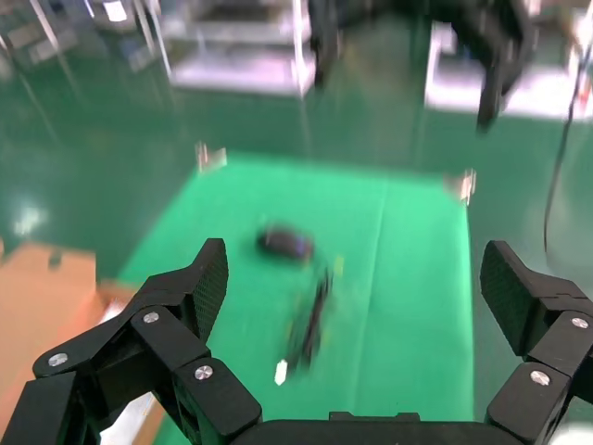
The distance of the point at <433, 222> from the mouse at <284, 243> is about 9.3 inches.
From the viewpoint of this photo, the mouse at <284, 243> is 23.9 inches away.
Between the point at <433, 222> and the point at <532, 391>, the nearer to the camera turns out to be the point at <532, 391>.
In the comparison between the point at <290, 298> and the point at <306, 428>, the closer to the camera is the point at <306, 428>.
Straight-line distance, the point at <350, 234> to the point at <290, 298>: 5.6 inches.
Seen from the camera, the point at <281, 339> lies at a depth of 21.2 inches.
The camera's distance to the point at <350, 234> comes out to 24.9 inches.
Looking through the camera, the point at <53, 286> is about 23.0 inches away.
